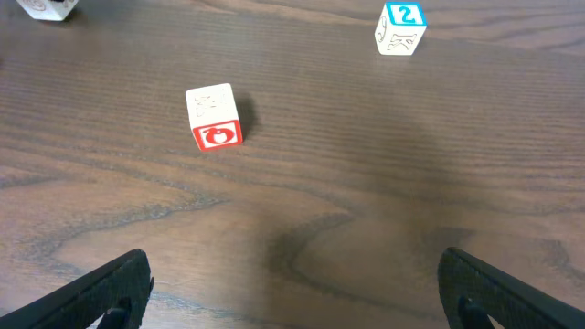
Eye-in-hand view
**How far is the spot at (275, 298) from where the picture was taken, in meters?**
0.165 m

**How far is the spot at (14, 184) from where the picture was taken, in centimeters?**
18.8 cm

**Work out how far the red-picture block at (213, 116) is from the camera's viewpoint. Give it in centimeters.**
18.4 cm

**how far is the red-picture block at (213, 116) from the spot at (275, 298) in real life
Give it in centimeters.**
11.3 cm

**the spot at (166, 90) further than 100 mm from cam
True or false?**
true

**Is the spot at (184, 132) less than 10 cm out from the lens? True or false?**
false

